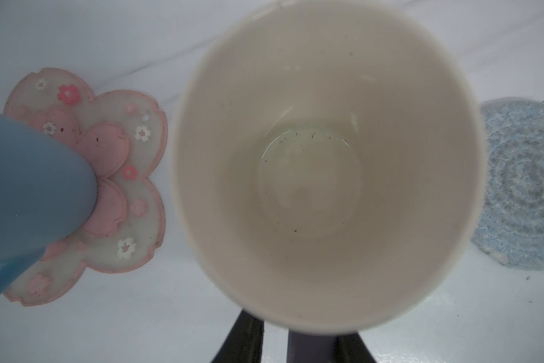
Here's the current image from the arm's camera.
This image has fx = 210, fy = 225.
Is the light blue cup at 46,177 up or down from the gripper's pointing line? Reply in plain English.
For pointing at the light blue cup at 46,177, the required vertical shift in gripper coordinates is up.

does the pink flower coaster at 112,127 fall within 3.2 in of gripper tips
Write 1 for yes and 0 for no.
0

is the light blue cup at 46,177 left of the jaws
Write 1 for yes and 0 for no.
1

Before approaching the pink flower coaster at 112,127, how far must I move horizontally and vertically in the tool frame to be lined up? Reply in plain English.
To center the pink flower coaster at 112,127 on the tool axis, the gripper moves 130 mm left and 52 mm up.

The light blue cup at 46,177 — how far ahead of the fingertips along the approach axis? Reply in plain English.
Projected onto the approach axis, the distance from the fingertips to the light blue cup at 46,177 comes to 37 mm.

